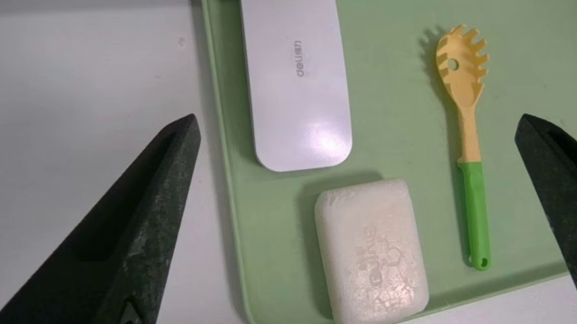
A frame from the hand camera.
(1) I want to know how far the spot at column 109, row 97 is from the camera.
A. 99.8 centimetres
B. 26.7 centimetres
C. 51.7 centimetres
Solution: B
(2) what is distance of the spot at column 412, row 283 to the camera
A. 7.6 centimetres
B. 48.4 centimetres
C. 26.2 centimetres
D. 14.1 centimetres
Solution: C
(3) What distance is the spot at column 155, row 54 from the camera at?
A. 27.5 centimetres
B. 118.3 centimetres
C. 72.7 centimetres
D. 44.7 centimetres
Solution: A
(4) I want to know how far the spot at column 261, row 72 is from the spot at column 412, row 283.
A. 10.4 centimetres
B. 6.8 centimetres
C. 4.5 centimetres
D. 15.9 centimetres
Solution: D
